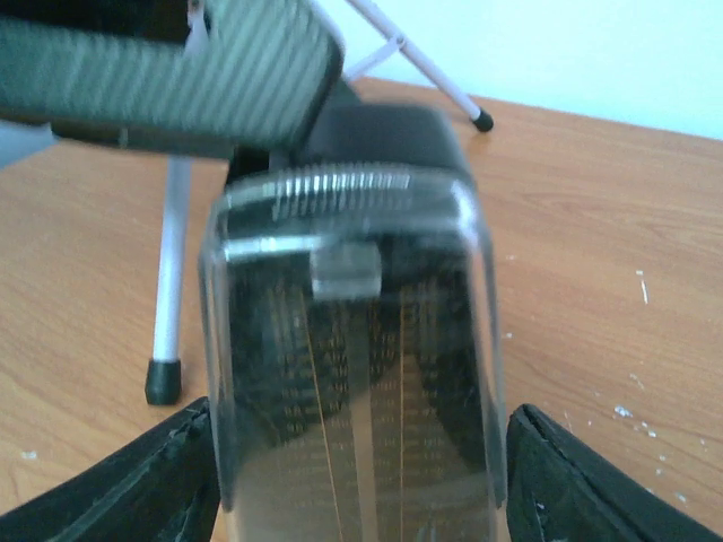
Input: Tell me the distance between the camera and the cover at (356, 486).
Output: It's 72 millimeters away.
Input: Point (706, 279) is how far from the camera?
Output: I'd say 313 millimeters.
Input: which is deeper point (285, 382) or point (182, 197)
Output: I'd go with point (182, 197).
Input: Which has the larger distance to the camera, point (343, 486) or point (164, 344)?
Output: It's point (164, 344).
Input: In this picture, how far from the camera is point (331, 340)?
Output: 60 millimeters from the camera.
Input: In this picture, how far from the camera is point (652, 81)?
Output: Estimated at 467 millimeters.
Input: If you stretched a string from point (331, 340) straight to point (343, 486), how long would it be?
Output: Around 29 millimeters.
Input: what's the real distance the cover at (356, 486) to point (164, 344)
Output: About 211 millimeters.
